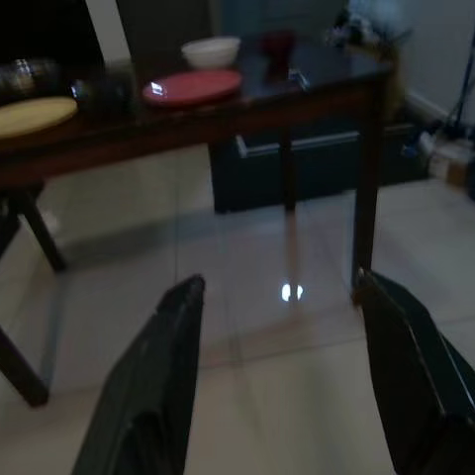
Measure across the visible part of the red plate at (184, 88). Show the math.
True size ≈ 19.7 cm
Edges: (142, 95), (240, 81)
Size in pixels = √((240 − 142)² + (95 − 81)²) = 99 px
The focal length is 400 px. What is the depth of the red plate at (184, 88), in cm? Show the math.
Distance = focal length × true size ÷ size in pixels = 400 × 19.7 ÷ 99 = 79.6 cm
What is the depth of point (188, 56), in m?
0.967
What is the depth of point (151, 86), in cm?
84.5
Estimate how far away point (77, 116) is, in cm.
77.9
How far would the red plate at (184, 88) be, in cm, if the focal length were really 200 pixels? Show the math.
Distance = focal length × true size ÷ size in pixels = 200 × 19.7 ÷ 99 = 39.8 cm
